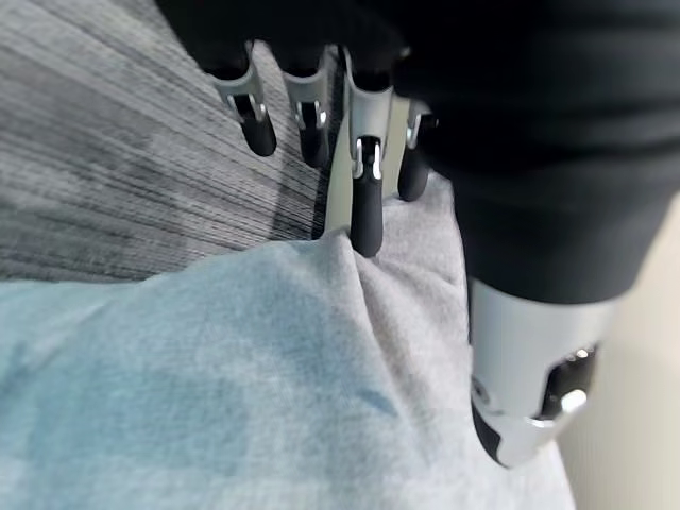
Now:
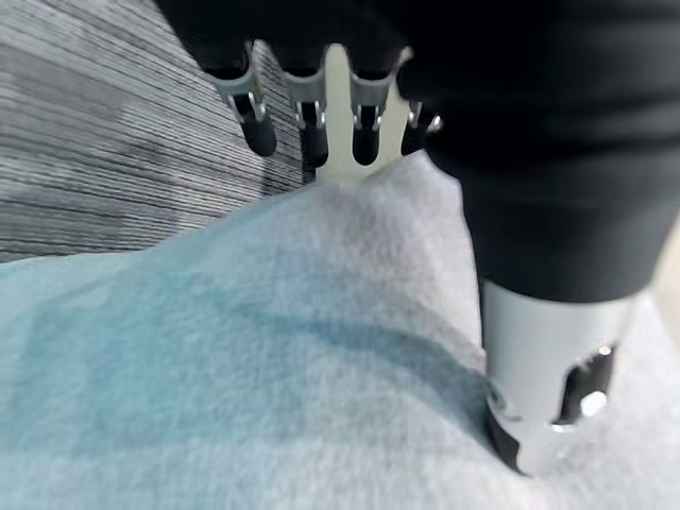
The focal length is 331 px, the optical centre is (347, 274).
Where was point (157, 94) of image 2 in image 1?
[187, 127]
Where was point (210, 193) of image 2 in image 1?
[221, 223]
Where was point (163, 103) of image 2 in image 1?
[190, 136]
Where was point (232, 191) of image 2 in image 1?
[242, 223]
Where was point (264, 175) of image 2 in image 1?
[276, 211]
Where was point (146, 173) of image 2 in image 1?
[161, 198]
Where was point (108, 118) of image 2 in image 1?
[136, 145]
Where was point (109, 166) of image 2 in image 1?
[128, 189]
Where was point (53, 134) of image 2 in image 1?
[79, 154]
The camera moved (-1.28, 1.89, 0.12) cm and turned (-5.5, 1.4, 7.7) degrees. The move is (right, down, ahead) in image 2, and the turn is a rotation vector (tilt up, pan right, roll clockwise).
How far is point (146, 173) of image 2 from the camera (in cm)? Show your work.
Match in image 1: (161, 198)
Lens distortion: small
Corrected for the turn = (161, 198) rotated by (5.5, -1.4, -7.7) degrees = (135, 190)
Shift in y = 190 - 173 = 17 px
Pixels from centre = 190 - 274 = -84 px
Depth = (focal length * move down - pixels from centre * move ahead) / shift = (331 * 1.89 - (-84) * 0.12) / 17 = (625.59 - (-10.08)) / 17 = 635.67 / 17 = 37.4 cm
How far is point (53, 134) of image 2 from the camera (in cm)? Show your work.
Match in image 1: (79, 154)
Lens distortion: small
Corrected for the turn = (79, 154) rotated by (5.5, -1.4, -7.7) degrees = (39, 154)
Shift in y = 154 - 134 = 20 px
Pixels from centre = 154 - 274 = -120 px
Depth = (focal length * move down - pixels from centre * move ahead) / shift = (331 * 1.89 - (-120) * 0.12) / 20 = (625.59 - (-14.4)) / 20 = 639.99 / 20 = 32.0 cm
